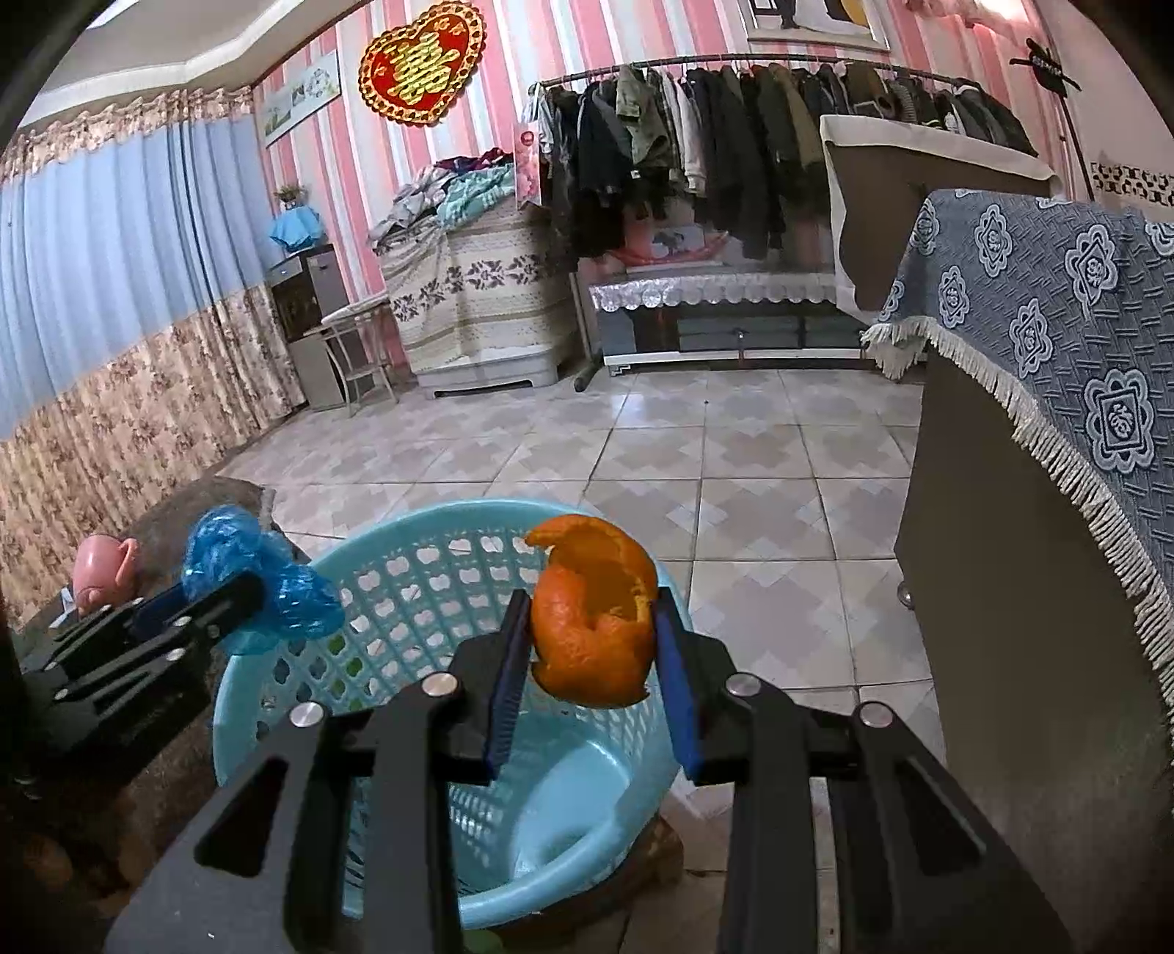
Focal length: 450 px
Q: State whether the blue bag at (301, 601) lies to the right or left of the orange peel as seen in the image.
A: Left.
Q: compared to the blue bag at (301, 601), is the orange peel farther from or closer to the camera?
A: Closer.
Q: At a 1.4 cm opening, is the orange peel narrow enough for the gripper fingers? Yes or no?
A: No.
